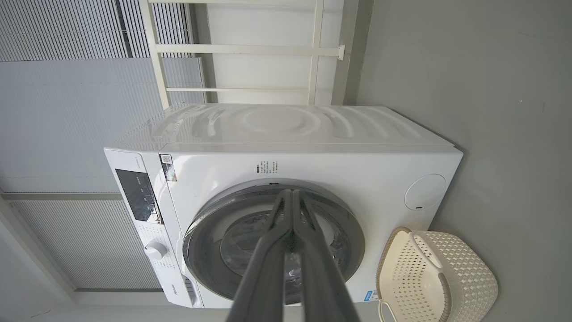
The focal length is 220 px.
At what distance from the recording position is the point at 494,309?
1.315 feet

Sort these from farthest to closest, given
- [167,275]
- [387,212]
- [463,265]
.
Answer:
[167,275] > [387,212] > [463,265]

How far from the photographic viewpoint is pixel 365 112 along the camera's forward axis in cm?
69.0

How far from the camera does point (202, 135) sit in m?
0.498

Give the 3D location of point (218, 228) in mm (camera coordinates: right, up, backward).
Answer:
(-156, -160, -513)

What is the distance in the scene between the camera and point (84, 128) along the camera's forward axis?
125.0 centimetres

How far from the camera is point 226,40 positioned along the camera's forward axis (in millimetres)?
1051

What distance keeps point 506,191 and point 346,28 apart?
3.073ft

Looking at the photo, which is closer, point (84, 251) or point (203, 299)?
point (203, 299)

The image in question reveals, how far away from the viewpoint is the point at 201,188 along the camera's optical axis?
467mm

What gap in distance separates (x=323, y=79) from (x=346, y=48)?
0.177m

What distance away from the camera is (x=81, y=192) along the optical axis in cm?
145.7

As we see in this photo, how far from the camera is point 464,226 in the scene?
1.595ft

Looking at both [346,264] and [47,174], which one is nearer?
[346,264]

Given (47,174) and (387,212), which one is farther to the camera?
(47,174)

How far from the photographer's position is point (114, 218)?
1559 mm

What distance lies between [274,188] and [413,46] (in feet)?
2.071

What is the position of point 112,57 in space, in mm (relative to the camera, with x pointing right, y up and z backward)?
(-889, 531, -1093)

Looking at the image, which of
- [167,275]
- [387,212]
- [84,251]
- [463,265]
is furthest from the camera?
[84,251]

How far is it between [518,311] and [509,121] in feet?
1.124

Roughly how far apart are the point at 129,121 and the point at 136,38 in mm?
453

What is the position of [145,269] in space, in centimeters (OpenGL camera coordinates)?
(-118.1, -92.5, -181.0)

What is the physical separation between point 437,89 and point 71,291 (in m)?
3.088
